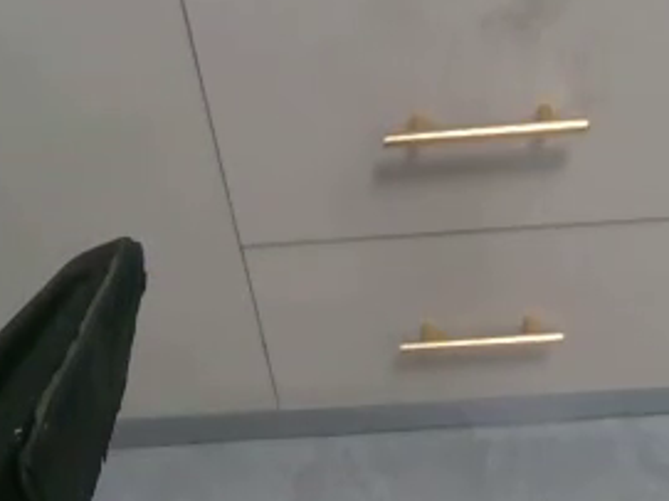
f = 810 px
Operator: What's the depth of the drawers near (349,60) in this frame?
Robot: About 58.8 cm from the camera.
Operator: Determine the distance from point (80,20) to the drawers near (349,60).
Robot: Estimated: 18.8 cm.
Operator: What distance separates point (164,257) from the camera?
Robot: That's 71.5 cm.
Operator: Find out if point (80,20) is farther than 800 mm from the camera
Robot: no
